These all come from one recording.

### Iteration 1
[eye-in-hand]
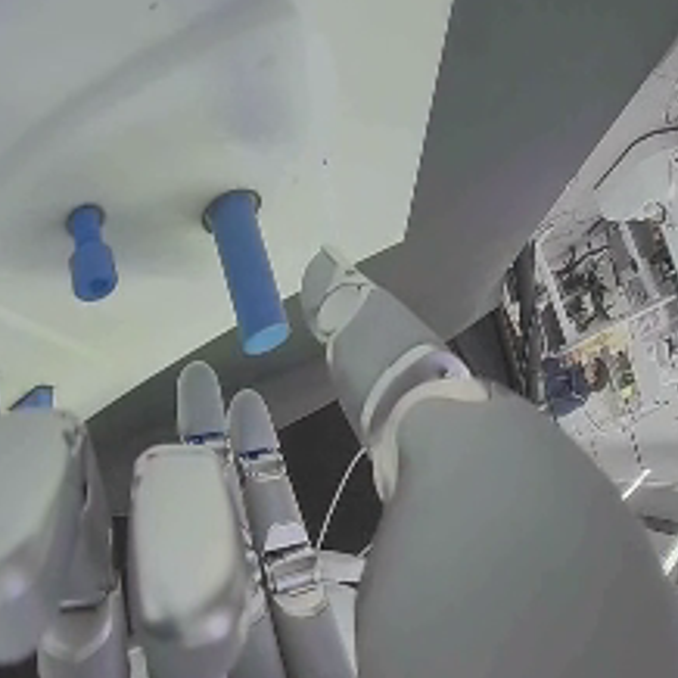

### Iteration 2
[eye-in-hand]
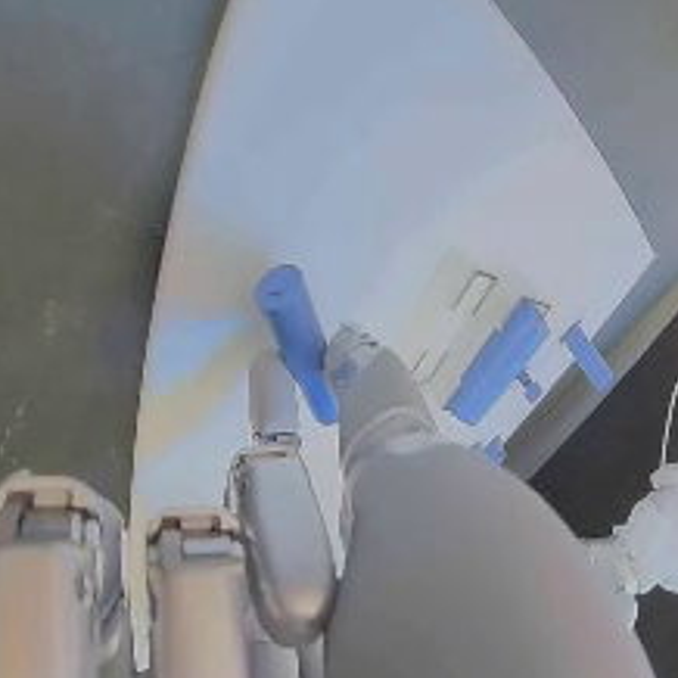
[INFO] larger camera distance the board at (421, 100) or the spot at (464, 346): The spot at (464, 346).
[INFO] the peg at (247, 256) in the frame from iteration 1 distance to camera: 138 millimetres.
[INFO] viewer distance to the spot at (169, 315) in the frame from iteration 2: 119 millimetres.
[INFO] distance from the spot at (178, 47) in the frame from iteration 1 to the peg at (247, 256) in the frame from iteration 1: 58 millimetres.
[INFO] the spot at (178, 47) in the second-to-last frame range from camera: 93 millimetres.
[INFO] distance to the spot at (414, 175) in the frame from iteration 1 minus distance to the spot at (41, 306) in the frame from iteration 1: 73 millimetres.
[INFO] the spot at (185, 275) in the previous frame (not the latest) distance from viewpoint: 175 millimetres.
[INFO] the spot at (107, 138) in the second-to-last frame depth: 101 millimetres.
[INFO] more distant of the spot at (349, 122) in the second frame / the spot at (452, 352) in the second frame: The spot at (452, 352) in the second frame.
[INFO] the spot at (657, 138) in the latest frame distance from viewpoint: 208 millimetres.
